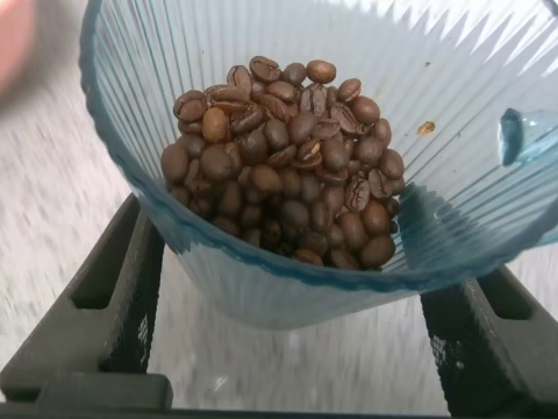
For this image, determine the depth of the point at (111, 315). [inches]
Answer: About 3.0 inches.
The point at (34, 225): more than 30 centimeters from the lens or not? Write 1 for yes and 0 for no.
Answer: 0
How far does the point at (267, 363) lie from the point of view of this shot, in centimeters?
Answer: About 18.3 centimeters.
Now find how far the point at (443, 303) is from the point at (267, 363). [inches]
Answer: About 4.3 inches.
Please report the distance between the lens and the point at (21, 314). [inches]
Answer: About 6.5 inches.
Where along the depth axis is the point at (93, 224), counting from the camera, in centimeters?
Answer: About 19.6 centimeters.
